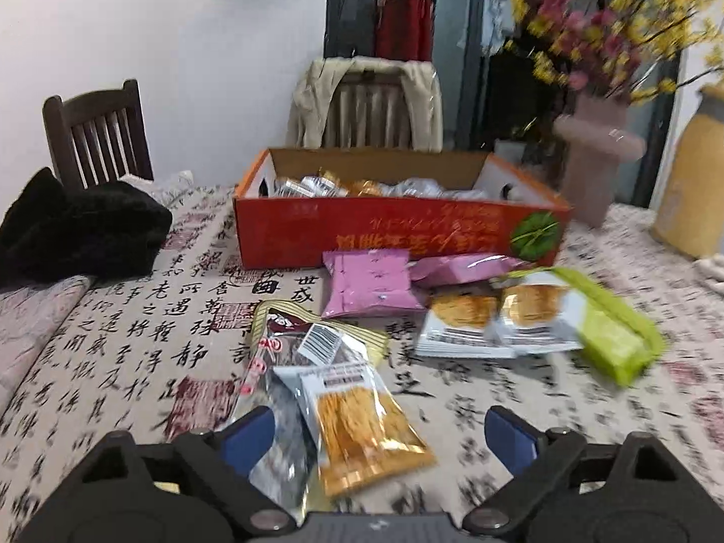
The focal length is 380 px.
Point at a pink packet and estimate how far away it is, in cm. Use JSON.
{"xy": [455, 269], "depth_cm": 26.8}
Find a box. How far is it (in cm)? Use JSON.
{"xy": [282, 233], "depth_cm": 30.3}
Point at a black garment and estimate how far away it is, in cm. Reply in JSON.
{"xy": [109, 229], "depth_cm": 31.5}
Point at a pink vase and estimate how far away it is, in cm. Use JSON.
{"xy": [599, 141], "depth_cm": 41.5}
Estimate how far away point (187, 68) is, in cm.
122.5
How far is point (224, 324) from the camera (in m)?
0.259
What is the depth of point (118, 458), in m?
0.072
